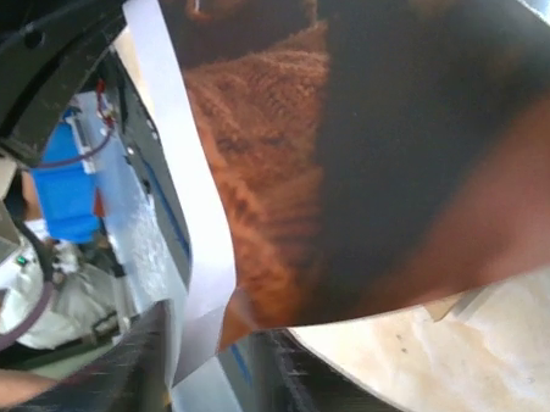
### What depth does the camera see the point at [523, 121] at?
Approx. 5.2 in

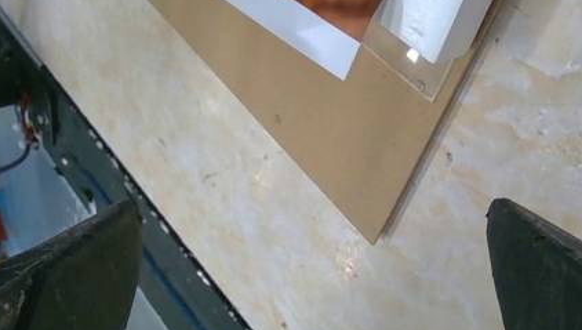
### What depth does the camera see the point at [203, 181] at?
Approx. 17.7 in

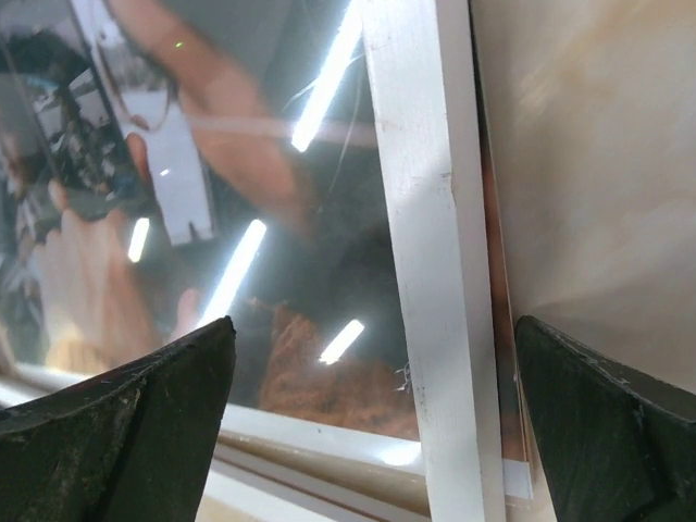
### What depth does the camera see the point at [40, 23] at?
Approx. 8.9 in

